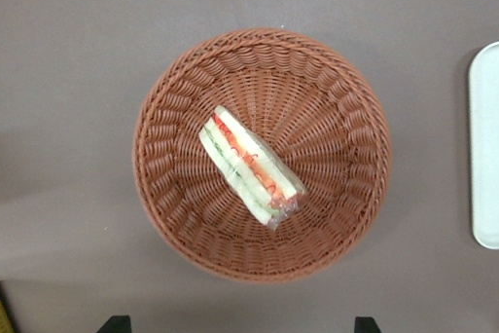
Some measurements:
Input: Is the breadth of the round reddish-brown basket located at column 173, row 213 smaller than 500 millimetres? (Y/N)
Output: Y
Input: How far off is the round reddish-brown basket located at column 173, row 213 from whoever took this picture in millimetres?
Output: 460 millimetres
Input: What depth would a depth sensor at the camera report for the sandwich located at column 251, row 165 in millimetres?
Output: 383 millimetres
